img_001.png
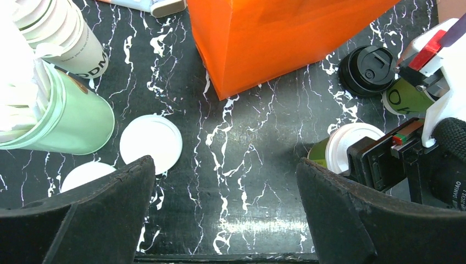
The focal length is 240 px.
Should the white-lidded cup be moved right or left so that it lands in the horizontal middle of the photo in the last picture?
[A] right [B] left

B

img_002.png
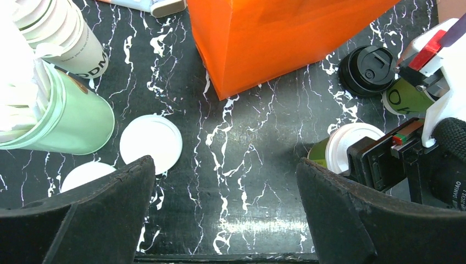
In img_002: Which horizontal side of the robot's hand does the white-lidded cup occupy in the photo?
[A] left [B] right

B

